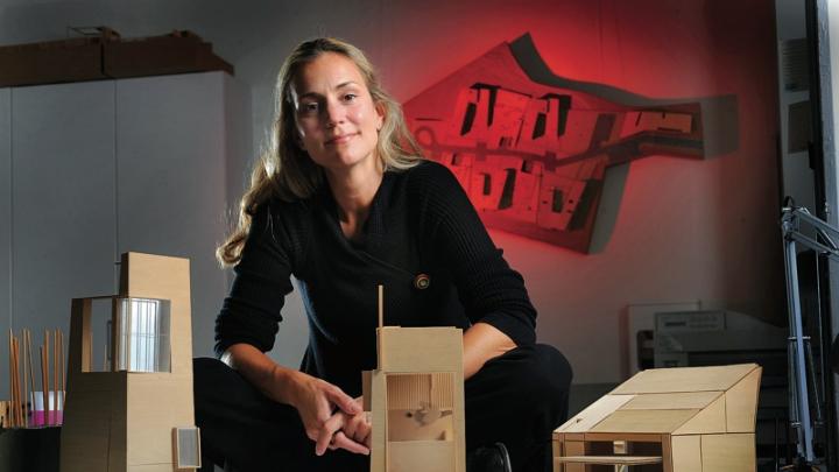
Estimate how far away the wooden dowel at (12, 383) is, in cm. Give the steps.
Endpoints: (13, 335), (12, 427)
True size ~ 14.5 cm
Size in the image = sqrt((13 - 12)**2 + (427 - 335)**2) = 92 px
Focal length ~ 1030 px
Depth = focal length * true size / size in the image = 1030 * 14.5 / 92 = 162.3 cm
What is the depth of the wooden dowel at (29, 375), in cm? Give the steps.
Endpoints: (26, 330), (31, 411)
True size ~ 12.6 cm
Size in the image = sqrt((31 - 26)**2 + (411 - 330)**2) = 81 px
Depth = focal length * true size / size in the image = 1030 * 12.6 / 81 = 160.2 cm
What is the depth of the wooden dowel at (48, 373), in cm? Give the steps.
Endpoints: (48, 330), (49, 425)
True size ~ 14.6 cm
Size in the image = sqrt((49 - 48)**2 + (425 - 330)**2) = 95 px
Depth = focal length * true size / size in the image = 1030 * 14.6 / 95 = 158.3 cm
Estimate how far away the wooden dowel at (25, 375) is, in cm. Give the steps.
Endpoints: (25, 330), (25, 410)
True size ~ 13.0 cm
Size in the image = 410 - 330 = 80 px
Depth = focal length * true size / size in the image = 1030 * 13.0 / 80 = 167.4 cm
